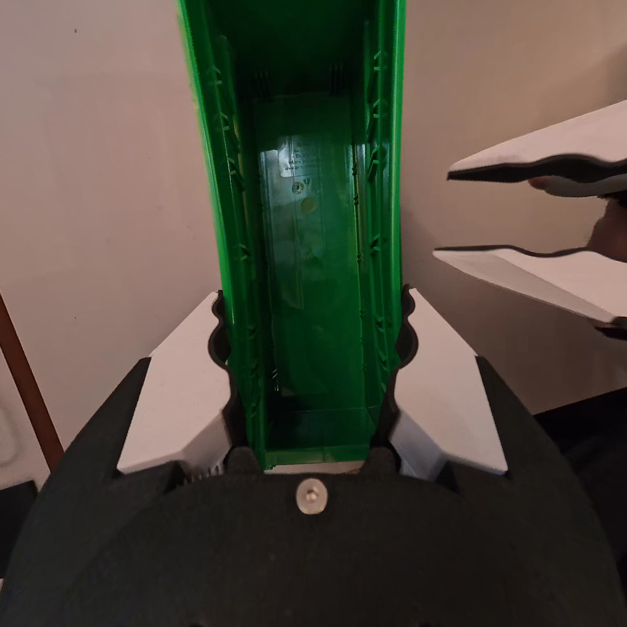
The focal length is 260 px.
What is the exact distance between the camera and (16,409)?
0.259 m

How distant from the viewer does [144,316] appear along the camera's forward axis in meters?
0.258

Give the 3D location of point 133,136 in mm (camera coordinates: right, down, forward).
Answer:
(-169, -165, 246)

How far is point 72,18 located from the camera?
0.238 meters

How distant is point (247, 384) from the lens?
0.149 m

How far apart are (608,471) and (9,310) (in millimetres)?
627

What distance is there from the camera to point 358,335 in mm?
204

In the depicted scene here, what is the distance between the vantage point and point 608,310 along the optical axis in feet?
0.302

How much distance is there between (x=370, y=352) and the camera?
0.605ft

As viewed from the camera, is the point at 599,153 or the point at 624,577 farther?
the point at 624,577

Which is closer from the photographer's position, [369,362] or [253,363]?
[253,363]

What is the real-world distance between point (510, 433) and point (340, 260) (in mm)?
156

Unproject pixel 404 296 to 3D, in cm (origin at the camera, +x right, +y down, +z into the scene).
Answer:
(4.3, -0.8, 12.4)

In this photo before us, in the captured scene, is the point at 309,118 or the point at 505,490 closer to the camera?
the point at 505,490

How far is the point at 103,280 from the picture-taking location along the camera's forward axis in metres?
0.255

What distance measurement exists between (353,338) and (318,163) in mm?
135

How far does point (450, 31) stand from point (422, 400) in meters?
0.343

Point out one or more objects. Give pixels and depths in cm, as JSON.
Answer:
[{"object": "long green bin", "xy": [305, 237], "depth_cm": 20.0}]
